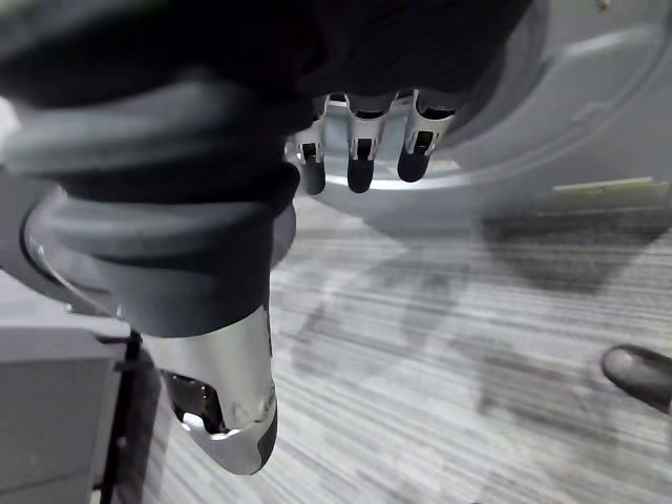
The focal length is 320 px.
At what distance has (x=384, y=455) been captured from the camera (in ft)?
2.123

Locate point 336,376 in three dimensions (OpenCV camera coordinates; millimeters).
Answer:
(24, 269, 758)

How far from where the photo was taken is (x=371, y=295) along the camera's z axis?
0.742 metres

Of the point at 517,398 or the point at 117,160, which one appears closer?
the point at 117,160

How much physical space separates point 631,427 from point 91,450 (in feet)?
4.738

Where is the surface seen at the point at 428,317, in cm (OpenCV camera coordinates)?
(21.0, 11.1, 65.2)

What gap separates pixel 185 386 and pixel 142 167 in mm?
49

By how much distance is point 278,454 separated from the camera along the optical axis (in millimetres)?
809

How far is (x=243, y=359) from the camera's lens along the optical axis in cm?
7.4

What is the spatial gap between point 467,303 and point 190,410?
0.621 meters

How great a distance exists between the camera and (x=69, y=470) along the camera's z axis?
1.027 meters

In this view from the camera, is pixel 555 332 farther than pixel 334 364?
No

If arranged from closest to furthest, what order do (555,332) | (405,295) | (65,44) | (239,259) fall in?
(65,44) → (239,259) → (555,332) → (405,295)

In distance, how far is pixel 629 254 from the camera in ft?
1.601

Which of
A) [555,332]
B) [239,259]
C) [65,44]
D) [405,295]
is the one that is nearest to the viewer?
[65,44]

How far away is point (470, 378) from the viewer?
590 mm

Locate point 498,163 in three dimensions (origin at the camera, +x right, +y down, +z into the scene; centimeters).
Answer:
(18.2, -10.6, 33.6)

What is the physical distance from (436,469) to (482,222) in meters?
0.455

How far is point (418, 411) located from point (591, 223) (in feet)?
1.435

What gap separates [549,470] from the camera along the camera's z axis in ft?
1.610

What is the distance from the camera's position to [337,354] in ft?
2.524

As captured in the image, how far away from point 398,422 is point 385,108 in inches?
25.52

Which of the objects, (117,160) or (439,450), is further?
(439,450)
